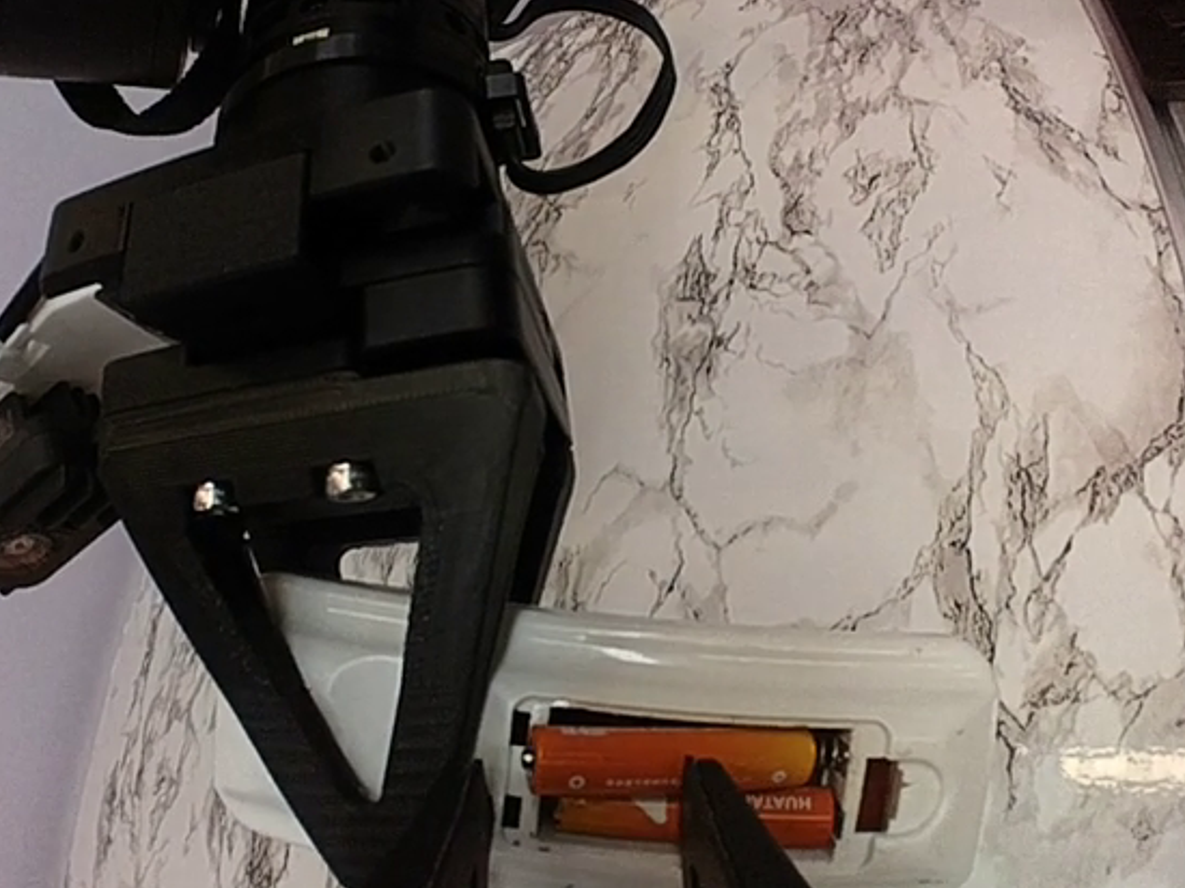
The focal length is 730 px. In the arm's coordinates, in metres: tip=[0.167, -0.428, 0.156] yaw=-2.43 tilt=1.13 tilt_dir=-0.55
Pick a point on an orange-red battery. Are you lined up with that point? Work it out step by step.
Orange-red battery: pixel (574, 761)
Going straight down, the gripper lands at: (585, 794)
Offset right in the image ≈ 0.000 m
Offset up in the image ≈ 0.004 m
Image right, in the arm's axes = (cos(yaw), sin(yaw)) = (cos(-2.43), sin(-2.43)) = (-0.757, -0.653)
Image up, in the arm's axes = (-sin(yaw), cos(yaw)) = (0.653, -0.757)
Move = offset right × image right + offset up × image up = 0.000 × (-0.757, -0.653) + 0.004 × (0.653, -0.757) = (0.003, -0.003) m
New position = tip + move = (0.167, -0.428) + (0.003, -0.003) = (0.170, -0.431) m
Distance to move = √(0.003² + (-0.003)²) = 0.004 m
Lined up (within 0.02 m)? 0.004 < 0.02, so yes
